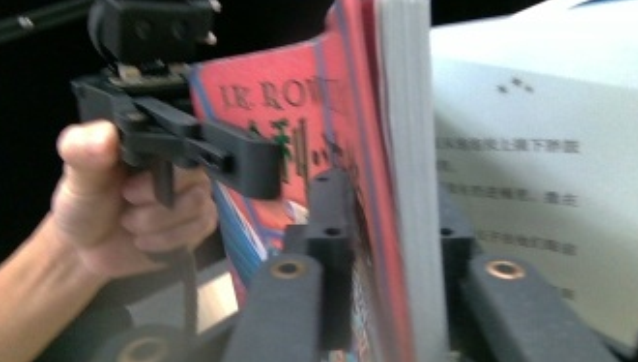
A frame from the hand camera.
- I'm checking: the spot at (x=144, y=184) further than 30 centimetres from the camera? True or false?
- False.
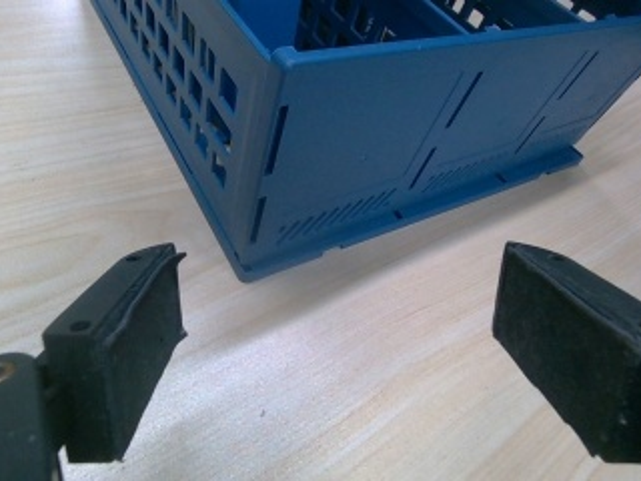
- I'm checking: the spot at (x=291, y=183) further than 6 centimetres from the camera? True or false?
- True.
